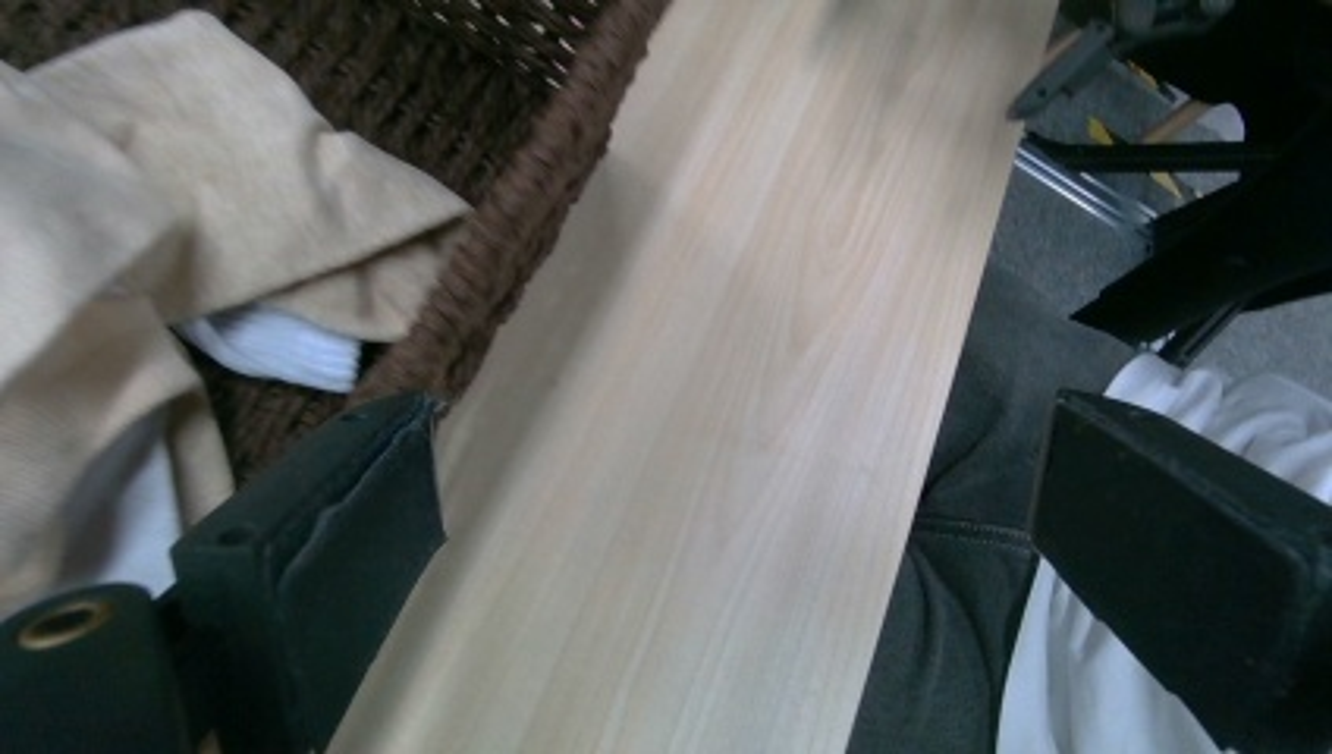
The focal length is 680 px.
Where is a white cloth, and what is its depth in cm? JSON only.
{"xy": [274, 344], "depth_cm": 19.5}
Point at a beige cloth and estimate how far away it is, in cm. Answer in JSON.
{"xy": [155, 237], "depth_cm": 17.3}
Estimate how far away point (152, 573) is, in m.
0.167
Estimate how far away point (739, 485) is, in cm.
24.9
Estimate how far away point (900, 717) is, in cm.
31.8
